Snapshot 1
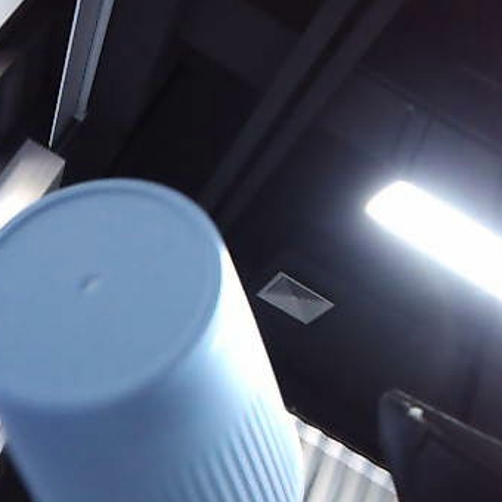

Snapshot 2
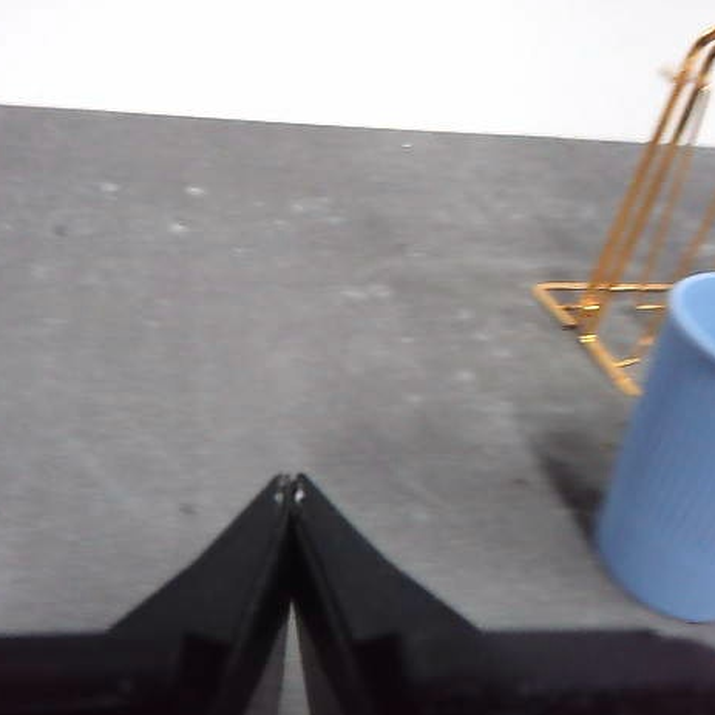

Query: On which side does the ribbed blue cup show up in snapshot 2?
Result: Right.
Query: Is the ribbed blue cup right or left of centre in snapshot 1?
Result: Left.
